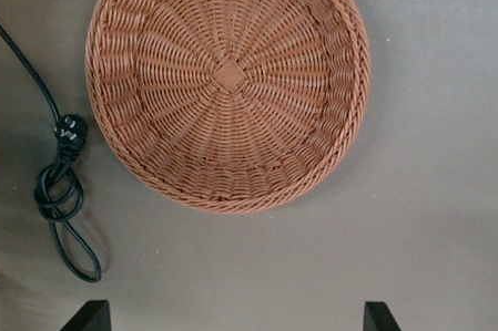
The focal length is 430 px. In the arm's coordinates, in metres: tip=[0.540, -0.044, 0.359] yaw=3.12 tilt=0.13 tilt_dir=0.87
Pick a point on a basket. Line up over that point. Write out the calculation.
Basket: at (229, 59)
Spot straight below the gripper: (283, 138)
Error right in the image ≈ -0.059 m
Error up in the image ≈ 0.089 m
Image right, in the arm's axes = (cos(yaw), sin(yaw)) = (cos(3.12), sin(3.12)) = (-1.000, 0.022)
Image up, in the arm's axes = (-sin(yaw), cos(yaw)) = (-0.022, -1.000)
Move = error right × image right + error up × image up = -0.059 × (-1.000, 0.022) + 0.089 × (-0.022, -1.000) = (0.057, -0.090) m
Goal = tip + move = (0.540, -0.044) + (0.057, -0.090) = (0.597, -0.134) m
Distance to move = √(0.057² + (-0.090)²) = 0.107 m
Lined up already (within 0.02 m)? 0.107 ≥ 0.02, so no
